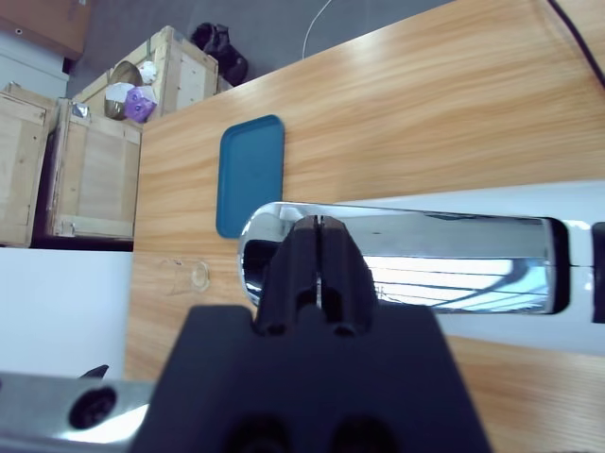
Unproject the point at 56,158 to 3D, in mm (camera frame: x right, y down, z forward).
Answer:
(-750, -241, 812)

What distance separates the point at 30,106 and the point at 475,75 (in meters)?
1.07

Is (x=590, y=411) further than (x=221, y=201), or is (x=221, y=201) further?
(x=221, y=201)

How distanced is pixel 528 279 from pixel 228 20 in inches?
94.54

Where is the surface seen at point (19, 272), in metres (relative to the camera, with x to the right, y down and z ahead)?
(-0.681, 0.076, 0.636)

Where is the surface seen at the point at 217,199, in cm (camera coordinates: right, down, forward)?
(-20.0, -8.7, 60.6)

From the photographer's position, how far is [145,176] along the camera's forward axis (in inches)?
30.64

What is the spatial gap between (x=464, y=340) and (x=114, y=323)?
0.88 m

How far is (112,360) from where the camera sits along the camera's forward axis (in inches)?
30.90

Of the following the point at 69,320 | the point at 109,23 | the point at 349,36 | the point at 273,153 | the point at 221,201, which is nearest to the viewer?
the point at 273,153

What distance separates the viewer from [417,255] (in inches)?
6.69

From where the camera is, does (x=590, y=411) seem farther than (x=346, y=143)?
No

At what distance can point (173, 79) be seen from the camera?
3.657 feet

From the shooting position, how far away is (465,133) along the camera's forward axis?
0.36m

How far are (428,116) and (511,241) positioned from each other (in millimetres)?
302

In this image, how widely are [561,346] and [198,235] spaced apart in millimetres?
628

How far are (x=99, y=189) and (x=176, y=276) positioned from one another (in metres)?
0.51

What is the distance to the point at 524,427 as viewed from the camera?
30.7 centimetres

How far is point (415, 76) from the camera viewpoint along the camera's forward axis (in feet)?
1.32

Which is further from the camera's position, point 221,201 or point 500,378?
point 221,201

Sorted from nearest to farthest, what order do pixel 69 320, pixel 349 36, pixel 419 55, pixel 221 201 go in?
1. pixel 419 55
2. pixel 221 201
3. pixel 69 320
4. pixel 349 36

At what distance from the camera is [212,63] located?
1297mm

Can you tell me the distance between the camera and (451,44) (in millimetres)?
380
